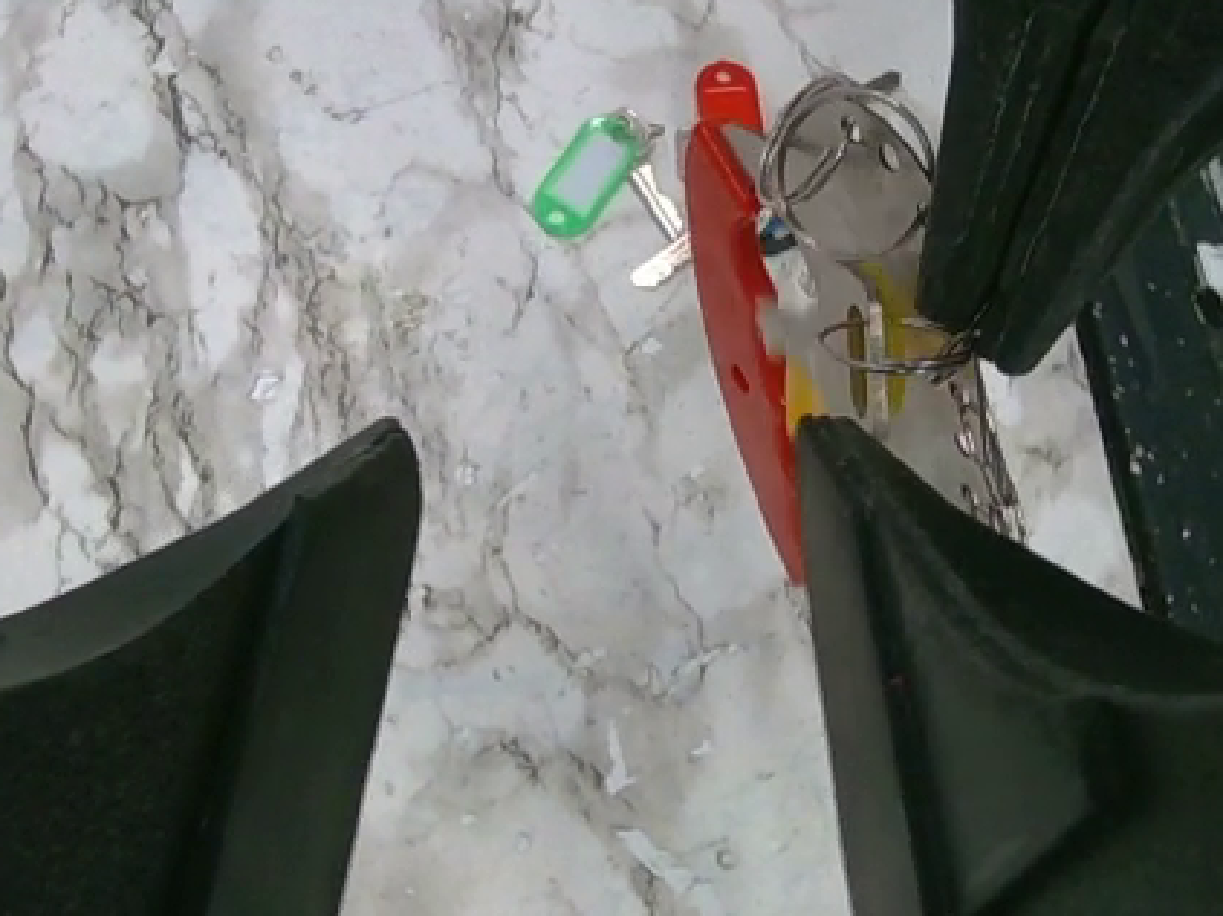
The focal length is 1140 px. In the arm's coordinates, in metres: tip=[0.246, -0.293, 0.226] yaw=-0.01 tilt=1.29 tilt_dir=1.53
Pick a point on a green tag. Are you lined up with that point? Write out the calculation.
Green tag: at (602, 154)
Going straight down, the gripper lands at: (561, 641)
Gap right in the picture ≈ 0.010 m
Gap up in the picture ≈ 0.163 m
Picture right, in the arm's axes = (cos(yaw), sin(yaw)) = (cos(-0.01), sin(-0.01)) = (1.000, -0.010)
Picture up, in the arm's axes = (-sin(yaw), cos(yaw)) = (0.010, 1.000)
Move = gap right · picture right + gap up · picture up = 0.010 · (1.000, -0.010) + 0.163 · (0.010, 1.000) = (0.012, 0.163) m
Target = tip + move = (0.246, -0.293) + (0.012, 0.163) = (0.258, -0.130) m
Length of the move = √(0.012² + 0.163²) = 0.163 m
Lined up (within 0.02 m)? 0.163 ≥ 0.02, so no
